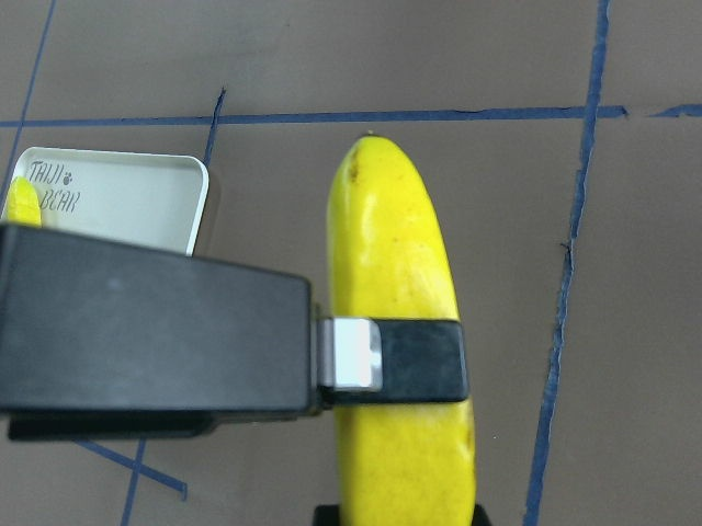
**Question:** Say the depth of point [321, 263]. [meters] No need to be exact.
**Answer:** 0.49

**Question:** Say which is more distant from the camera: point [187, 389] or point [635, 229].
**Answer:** point [635, 229]

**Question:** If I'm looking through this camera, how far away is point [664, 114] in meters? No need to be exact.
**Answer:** 0.38

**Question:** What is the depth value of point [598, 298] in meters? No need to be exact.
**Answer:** 0.38

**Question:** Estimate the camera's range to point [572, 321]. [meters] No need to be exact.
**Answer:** 0.38

